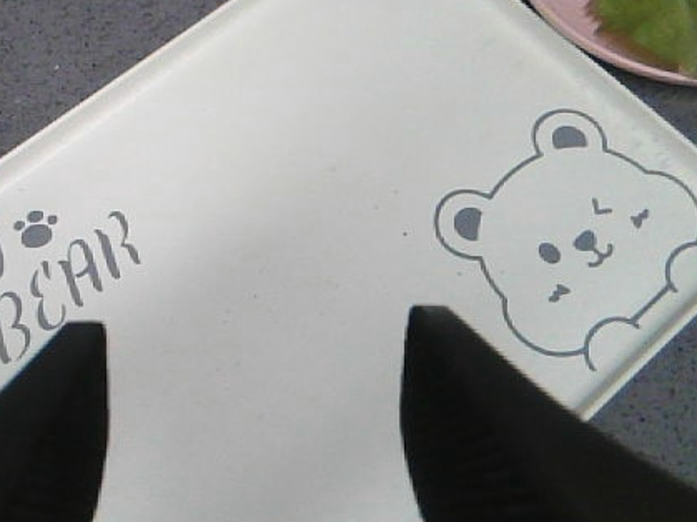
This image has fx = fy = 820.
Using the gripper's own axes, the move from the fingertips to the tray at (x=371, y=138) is 6.7 cm to the right, 7.1 cm down and 29.0 cm forward.
